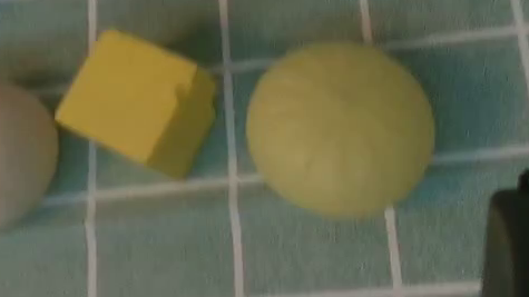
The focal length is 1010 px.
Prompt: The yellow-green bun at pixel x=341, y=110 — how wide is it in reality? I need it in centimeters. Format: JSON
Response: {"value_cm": 5.4}

